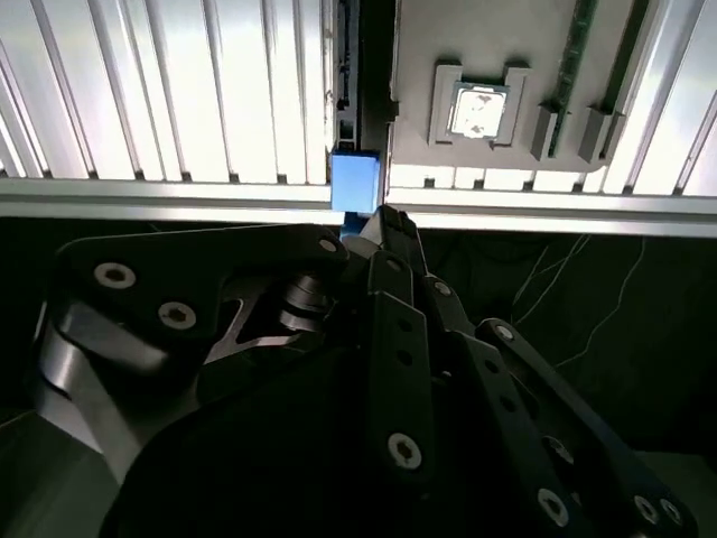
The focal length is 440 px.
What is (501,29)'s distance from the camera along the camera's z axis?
0.942 feet

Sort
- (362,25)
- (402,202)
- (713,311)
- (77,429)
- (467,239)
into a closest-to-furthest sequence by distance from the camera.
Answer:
1. (77,429)
2. (362,25)
3. (402,202)
4. (467,239)
5. (713,311)

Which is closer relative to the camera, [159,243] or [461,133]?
[159,243]

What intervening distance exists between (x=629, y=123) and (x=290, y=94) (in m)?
0.251

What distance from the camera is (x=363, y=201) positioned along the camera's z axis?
0.195m

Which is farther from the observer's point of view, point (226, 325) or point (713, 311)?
point (713, 311)

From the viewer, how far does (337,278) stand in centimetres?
11.5

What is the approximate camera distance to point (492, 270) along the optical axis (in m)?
1.389

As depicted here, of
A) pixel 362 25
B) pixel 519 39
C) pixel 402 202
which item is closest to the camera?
pixel 362 25

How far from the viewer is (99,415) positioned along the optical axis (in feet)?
0.229

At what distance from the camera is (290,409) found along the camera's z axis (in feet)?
0.237

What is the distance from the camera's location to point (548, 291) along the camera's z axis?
4.700 ft

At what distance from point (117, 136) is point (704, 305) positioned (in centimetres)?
174.8

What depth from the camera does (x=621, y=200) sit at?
0.357 metres

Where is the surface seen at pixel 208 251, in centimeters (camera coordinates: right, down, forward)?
(-3.0, -0.3, 9.1)

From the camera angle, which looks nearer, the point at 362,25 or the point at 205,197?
the point at 362,25

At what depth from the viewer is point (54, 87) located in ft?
1.075

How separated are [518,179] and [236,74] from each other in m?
0.229

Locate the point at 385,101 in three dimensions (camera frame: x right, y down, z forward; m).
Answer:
(0.011, -0.066, 0.176)

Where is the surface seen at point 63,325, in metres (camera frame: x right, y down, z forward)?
(-0.047, 0.009, 0.070)

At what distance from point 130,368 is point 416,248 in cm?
9.8

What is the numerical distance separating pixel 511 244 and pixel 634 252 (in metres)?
0.385

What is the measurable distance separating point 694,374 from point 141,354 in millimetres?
2043
